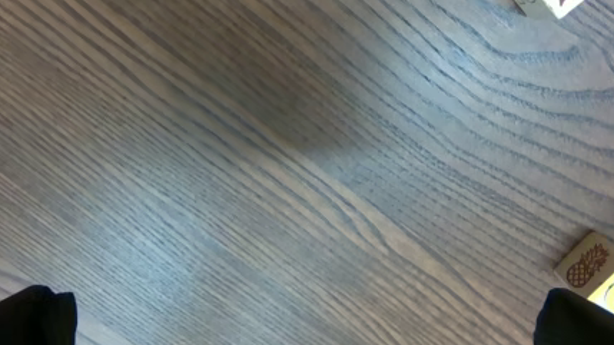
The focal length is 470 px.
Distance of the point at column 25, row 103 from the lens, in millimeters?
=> about 232 millimeters
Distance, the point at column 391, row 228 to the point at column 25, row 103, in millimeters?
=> about 203 millimeters
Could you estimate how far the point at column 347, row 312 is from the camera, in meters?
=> about 0.271 meters
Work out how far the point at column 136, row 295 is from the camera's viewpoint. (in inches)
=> about 10.6 inches
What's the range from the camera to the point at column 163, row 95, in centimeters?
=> about 22.9 centimeters
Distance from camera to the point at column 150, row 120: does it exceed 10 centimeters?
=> yes
